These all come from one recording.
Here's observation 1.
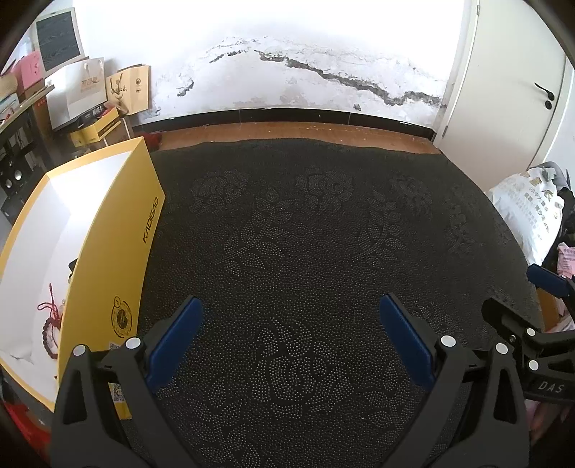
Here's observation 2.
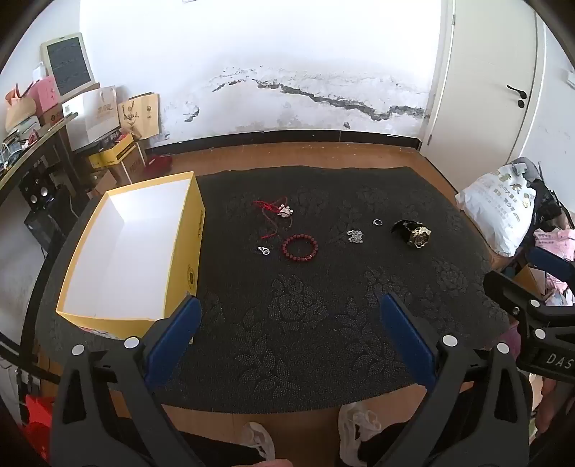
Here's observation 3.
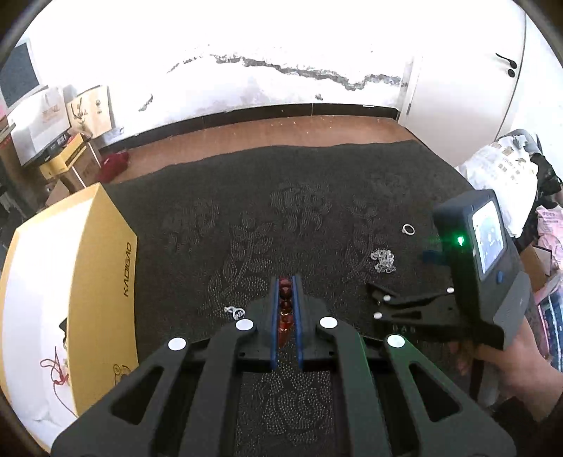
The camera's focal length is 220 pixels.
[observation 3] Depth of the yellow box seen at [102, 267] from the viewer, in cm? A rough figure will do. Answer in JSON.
{"value_cm": 16}
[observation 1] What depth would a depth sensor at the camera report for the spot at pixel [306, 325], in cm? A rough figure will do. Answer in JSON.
{"value_cm": 20}
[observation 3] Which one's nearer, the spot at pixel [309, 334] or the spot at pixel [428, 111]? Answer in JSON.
{"value": "spot at pixel [309, 334]"}
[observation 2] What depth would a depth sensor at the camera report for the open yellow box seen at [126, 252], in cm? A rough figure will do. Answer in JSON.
{"value_cm": 39}
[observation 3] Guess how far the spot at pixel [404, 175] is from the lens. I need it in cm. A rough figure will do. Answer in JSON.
{"value_cm": 36}
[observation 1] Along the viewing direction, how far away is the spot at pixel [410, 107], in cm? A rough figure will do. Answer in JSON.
{"value_cm": 133}
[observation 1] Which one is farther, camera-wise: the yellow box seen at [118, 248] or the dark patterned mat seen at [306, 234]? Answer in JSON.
{"value": "dark patterned mat"}
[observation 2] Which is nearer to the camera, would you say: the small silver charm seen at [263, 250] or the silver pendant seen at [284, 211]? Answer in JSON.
{"value": "small silver charm"}
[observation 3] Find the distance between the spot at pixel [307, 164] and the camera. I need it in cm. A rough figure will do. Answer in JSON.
{"value_cm": 36}
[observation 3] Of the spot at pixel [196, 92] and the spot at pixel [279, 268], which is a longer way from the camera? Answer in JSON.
{"value": "spot at pixel [196, 92]"}
